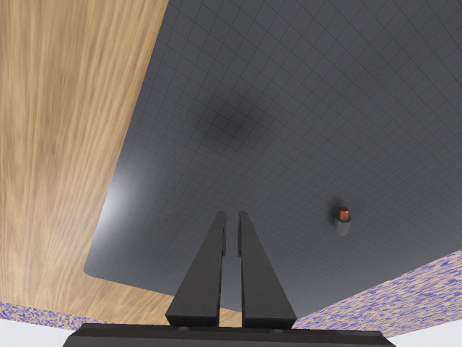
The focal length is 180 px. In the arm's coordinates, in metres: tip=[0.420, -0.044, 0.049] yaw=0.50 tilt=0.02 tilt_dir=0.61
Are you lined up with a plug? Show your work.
Plug: at (342, 222)
Where the gripper would land: (231, 171)
Gap right in the picture: about 0.125 m
Gap up in the picture: about -0.059 m
Picture right, in the arm's axes = (cos(yaw), sin(yaw)) = (cos(0.50), sin(0.50)) = (0.878, 0.479)
Picture up, in the arm's axes = (-sin(yaw), cos(yaw)) = (-0.479, 0.878)
Move = gap right * picture right + gap up * picture up = 0.125 * (0.878, 0.479) + (-0.059) * (-0.479, 0.878) = (0.138, 0.008) m
New position = tip + move = (0.420, -0.044) + (0.138, 0.008) = (0.558, -0.036) m
Distance to move = sqrt(0.138^2 + 0.008^2) = 0.138 m
Lined up (within 0.02 m)? 0.138 >= 0.02, so no
